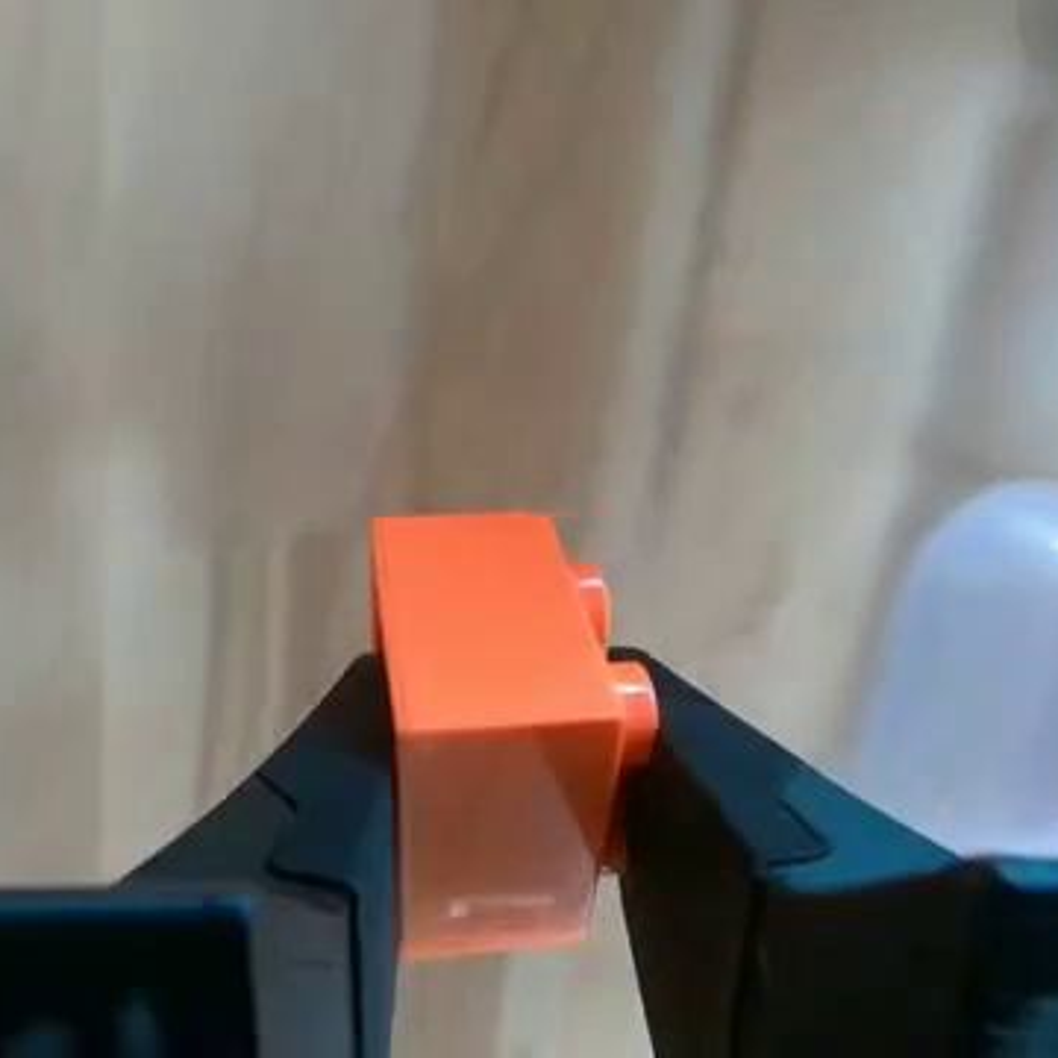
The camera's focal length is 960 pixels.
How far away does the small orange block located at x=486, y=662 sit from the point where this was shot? 0.087 m or so.
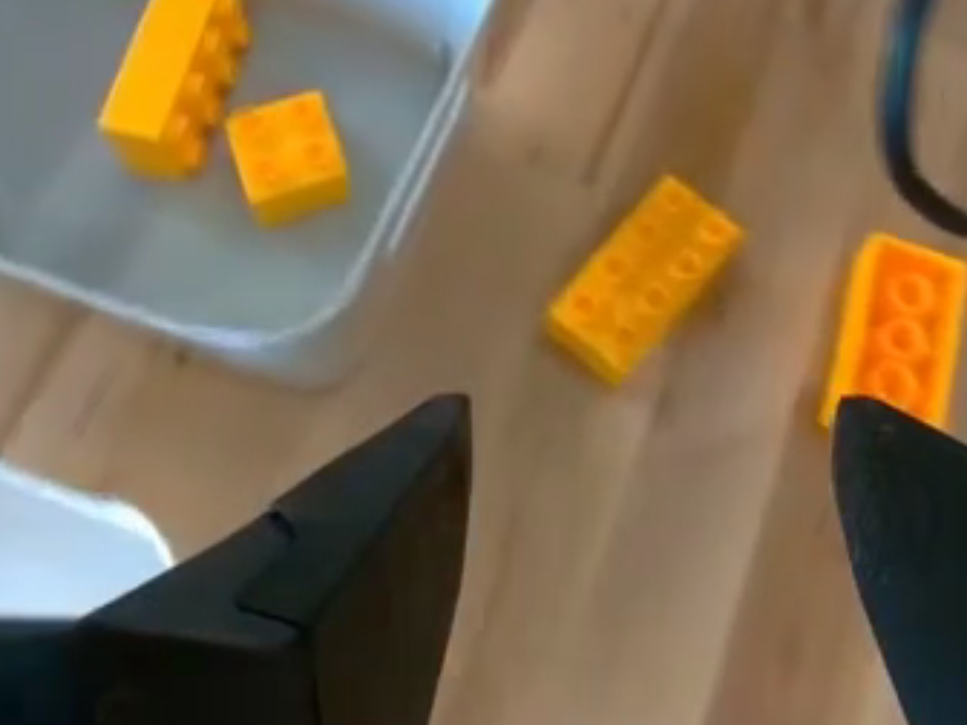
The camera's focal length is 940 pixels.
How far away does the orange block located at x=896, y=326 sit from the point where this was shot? 0.296 m or so.
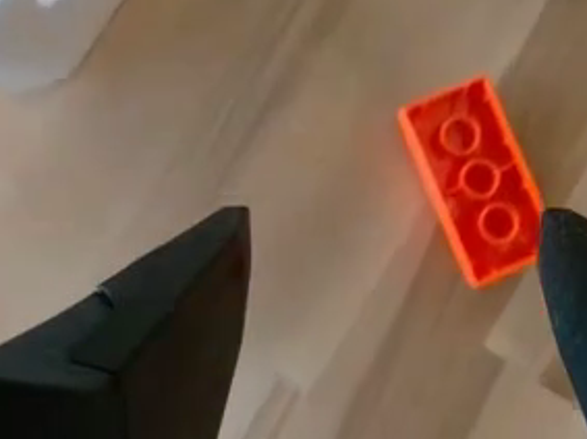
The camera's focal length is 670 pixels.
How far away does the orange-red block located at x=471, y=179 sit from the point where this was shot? 0.226 m or so.
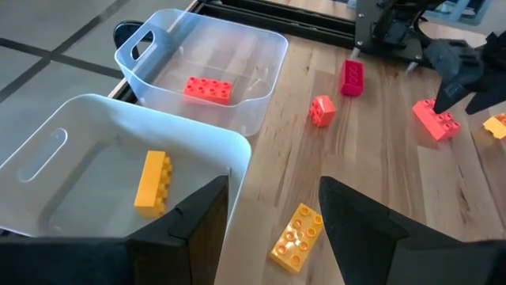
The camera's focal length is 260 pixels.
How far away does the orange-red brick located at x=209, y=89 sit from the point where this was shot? 0.353 m or so.
